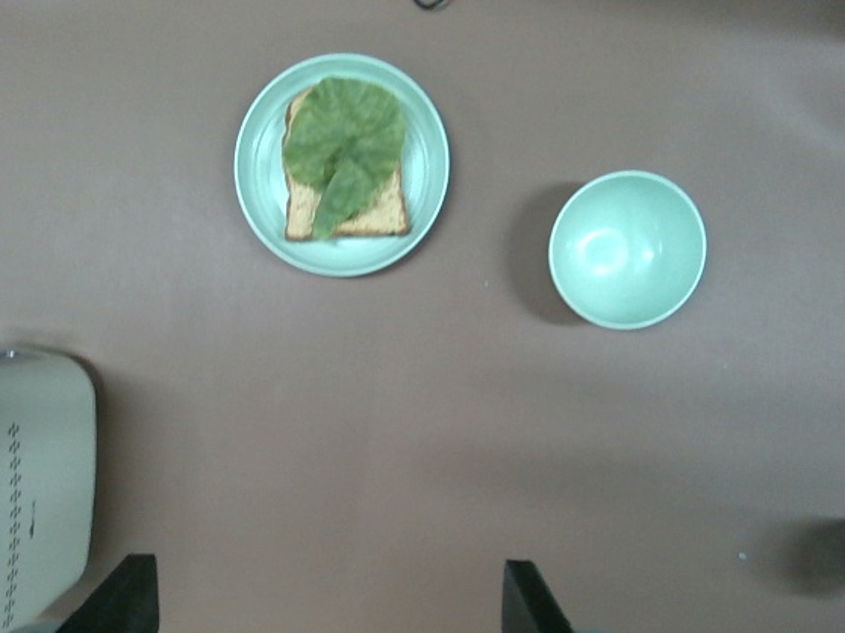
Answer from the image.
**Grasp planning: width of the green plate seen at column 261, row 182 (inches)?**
7.8 inches

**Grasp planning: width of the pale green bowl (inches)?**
5.1 inches

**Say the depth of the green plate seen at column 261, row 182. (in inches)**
21.9 inches

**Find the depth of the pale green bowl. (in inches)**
21.5 inches

